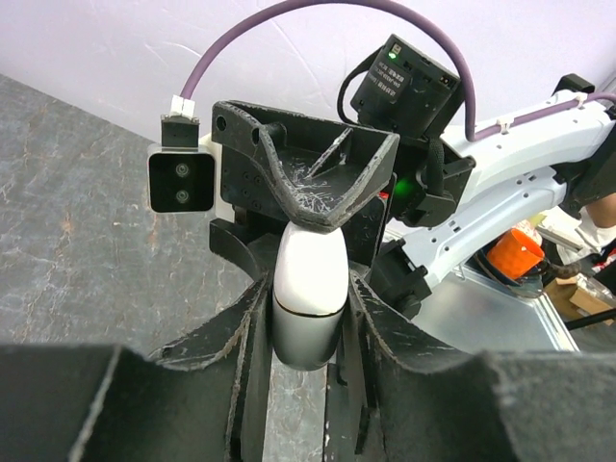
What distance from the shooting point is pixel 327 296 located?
111 millimetres

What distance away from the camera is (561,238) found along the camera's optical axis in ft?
4.088

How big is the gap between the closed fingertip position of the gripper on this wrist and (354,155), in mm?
68

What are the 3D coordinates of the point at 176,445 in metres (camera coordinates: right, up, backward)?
(-0.019, -0.029, -0.051)

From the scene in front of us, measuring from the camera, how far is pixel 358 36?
60.1cm

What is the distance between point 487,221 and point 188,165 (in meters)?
0.349

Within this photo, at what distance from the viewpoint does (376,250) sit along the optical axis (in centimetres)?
20.3

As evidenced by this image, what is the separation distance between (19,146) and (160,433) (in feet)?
2.110

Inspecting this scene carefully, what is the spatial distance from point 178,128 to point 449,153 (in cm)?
22.1

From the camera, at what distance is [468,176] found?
0.316 meters

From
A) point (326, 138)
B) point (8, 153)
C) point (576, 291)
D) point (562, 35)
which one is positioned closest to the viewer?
point (326, 138)

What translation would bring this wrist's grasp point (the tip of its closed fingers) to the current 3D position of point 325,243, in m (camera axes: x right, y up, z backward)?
(0.006, 0.015, 0.030)

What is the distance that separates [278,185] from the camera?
5.58 inches

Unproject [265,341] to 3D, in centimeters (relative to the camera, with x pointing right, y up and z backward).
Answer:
(-1.4, -3.2, -11.2)

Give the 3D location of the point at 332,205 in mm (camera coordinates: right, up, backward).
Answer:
(6, 9, -129)

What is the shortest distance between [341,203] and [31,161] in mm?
567

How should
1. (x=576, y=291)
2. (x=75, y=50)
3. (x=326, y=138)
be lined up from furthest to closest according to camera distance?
(x=576, y=291) > (x=75, y=50) > (x=326, y=138)

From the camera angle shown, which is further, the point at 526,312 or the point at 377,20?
the point at 526,312

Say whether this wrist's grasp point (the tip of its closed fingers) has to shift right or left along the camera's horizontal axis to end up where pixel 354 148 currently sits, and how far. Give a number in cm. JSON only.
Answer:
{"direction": "right", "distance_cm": 2.1}

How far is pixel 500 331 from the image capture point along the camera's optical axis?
2.370 feet

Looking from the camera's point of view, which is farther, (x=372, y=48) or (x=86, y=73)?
(x=86, y=73)

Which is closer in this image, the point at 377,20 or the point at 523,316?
the point at 377,20

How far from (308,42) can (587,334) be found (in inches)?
105.05

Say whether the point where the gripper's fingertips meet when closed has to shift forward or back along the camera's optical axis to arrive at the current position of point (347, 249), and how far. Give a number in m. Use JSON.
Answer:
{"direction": "forward", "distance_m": 0.054}

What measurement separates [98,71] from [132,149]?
0.160m

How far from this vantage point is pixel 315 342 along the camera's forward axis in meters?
0.116

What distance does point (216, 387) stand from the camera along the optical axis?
5.7cm
